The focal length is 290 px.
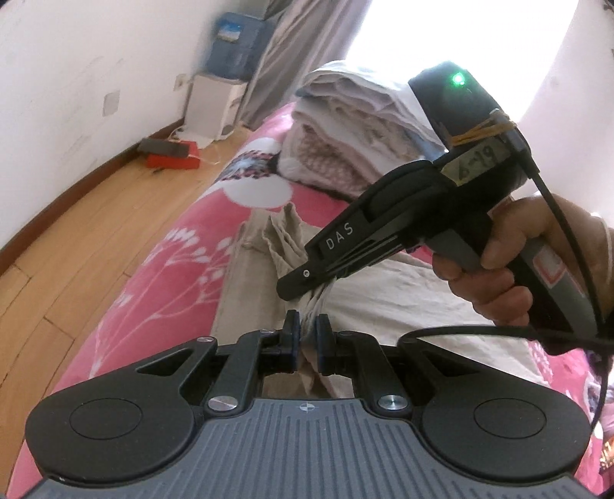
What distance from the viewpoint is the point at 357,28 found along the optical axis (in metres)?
1.241

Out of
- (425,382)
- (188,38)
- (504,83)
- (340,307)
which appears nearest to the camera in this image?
(425,382)

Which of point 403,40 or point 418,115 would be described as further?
point 403,40

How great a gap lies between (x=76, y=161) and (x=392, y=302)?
1087mm

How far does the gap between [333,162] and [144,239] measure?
2.350ft

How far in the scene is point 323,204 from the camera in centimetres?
42.4

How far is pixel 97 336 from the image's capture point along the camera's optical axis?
18.0cm

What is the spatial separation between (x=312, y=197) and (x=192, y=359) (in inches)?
14.56

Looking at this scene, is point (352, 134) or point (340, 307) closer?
point (340, 307)

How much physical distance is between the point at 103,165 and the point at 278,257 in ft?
3.574

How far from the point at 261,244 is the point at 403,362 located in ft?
0.624

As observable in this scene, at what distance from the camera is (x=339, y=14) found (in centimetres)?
118.2

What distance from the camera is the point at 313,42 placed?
1.318m

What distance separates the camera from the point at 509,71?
4.568 ft

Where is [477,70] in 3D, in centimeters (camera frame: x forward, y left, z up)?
(150.0, -123.0, 131.7)

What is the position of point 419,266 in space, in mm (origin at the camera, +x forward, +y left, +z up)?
(348, -141, -18)

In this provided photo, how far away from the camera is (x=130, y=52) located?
701 millimetres

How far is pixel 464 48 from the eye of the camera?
56.43 inches

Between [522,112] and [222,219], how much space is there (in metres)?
2.093

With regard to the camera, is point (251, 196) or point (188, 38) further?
point (188, 38)

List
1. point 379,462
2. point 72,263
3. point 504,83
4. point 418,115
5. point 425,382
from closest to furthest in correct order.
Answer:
point 379,462
point 425,382
point 418,115
point 72,263
point 504,83

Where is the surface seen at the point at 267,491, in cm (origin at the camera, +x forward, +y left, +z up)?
(3.5, 0.7, -3.9)

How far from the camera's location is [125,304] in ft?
0.694
